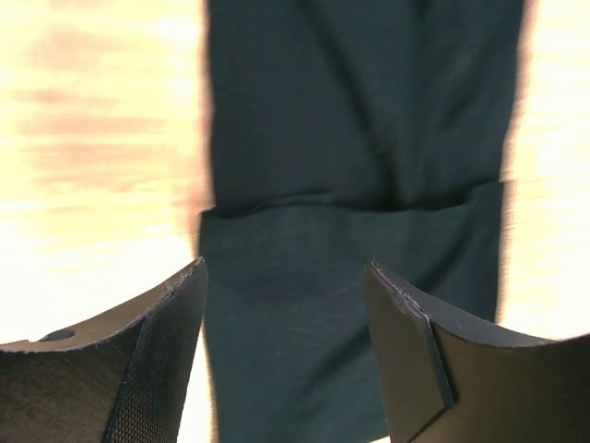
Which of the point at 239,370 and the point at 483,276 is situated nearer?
the point at 239,370

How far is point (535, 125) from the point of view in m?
0.34

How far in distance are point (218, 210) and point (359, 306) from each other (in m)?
0.13

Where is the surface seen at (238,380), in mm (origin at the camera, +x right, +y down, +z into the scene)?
(-40, 110, 253)

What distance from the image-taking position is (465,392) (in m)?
0.06

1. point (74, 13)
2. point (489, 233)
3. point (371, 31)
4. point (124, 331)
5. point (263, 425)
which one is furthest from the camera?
point (489, 233)

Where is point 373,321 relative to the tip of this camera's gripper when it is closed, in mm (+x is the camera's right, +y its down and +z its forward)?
(31, 17, -20)

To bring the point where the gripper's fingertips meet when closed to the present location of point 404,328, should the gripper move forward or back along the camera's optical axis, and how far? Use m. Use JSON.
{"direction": "back", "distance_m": 0.053}

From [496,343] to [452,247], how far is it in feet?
0.87

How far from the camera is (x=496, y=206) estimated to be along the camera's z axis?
12.63 inches

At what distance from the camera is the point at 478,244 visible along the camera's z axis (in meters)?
0.32

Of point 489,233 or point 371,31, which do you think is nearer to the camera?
point 371,31

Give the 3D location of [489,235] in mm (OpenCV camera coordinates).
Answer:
(172, 11, 320)

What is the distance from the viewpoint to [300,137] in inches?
9.77

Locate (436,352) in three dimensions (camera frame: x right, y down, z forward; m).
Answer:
(0.030, 0.027, 0.076)

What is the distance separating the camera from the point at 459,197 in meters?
0.30

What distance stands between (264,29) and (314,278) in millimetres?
168

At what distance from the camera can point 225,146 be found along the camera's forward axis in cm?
22.9

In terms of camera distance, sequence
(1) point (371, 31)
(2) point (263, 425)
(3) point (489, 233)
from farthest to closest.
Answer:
(3) point (489, 233)
(2) point (263, 425)
(1) point (371, 31)

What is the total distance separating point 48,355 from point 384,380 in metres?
0.10

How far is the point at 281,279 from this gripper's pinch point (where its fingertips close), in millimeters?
106

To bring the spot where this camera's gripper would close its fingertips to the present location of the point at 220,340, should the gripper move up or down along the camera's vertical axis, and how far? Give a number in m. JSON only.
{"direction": "down", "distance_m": 0.060}

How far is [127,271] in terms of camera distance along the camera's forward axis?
22.3 cm

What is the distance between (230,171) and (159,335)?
15.4 cm

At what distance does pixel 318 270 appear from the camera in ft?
0.86
